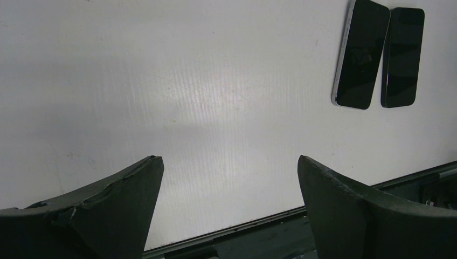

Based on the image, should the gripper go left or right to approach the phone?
Right
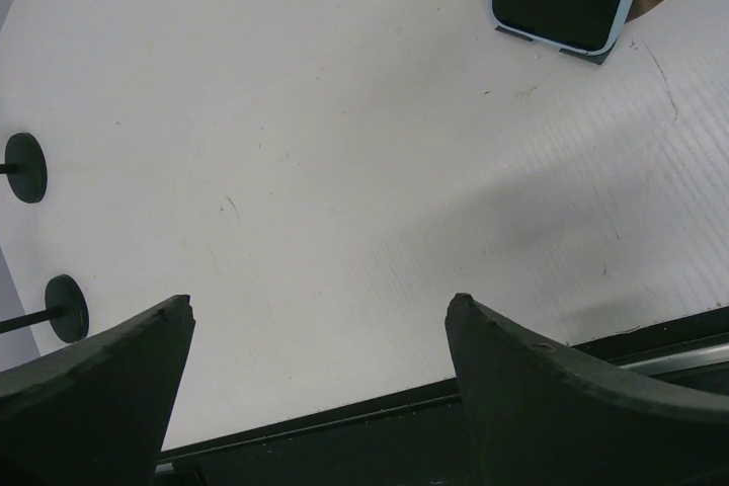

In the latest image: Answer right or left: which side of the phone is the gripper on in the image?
Left
